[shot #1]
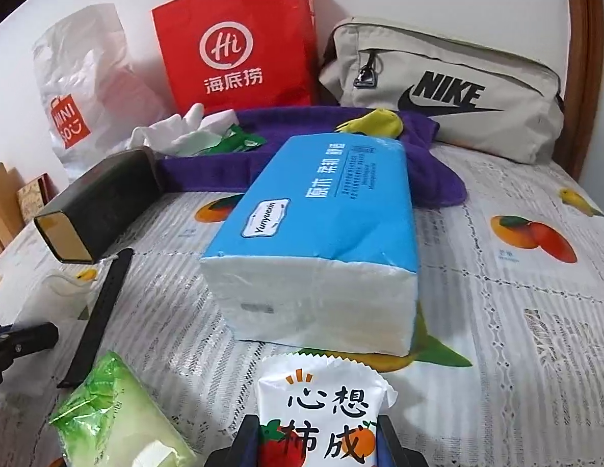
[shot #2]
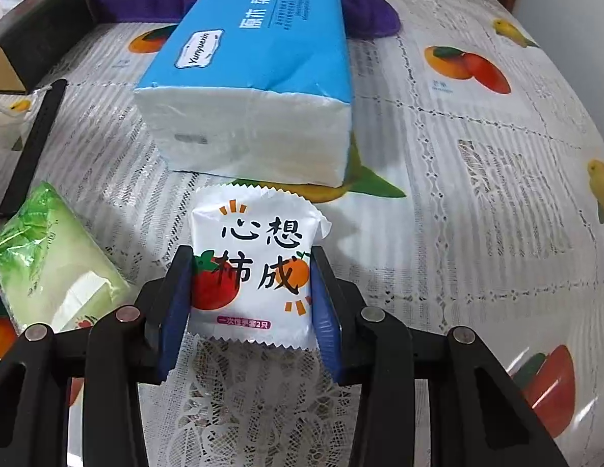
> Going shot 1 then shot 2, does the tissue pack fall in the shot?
no
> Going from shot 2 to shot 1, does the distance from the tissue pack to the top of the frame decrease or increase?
increase
